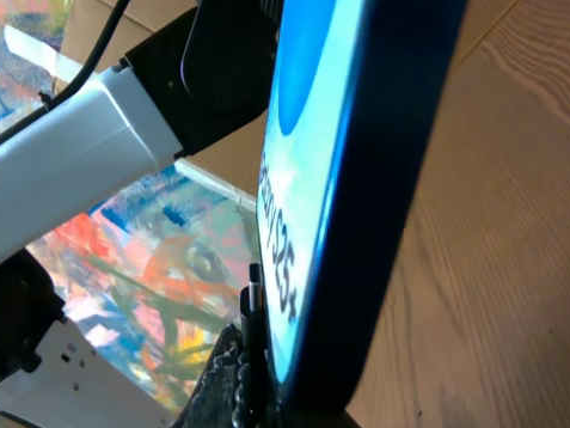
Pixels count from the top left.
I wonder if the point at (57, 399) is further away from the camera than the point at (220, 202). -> No
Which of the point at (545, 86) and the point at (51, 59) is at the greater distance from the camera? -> The point at (51, 59)
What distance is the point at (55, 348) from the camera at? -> 27.7 cm
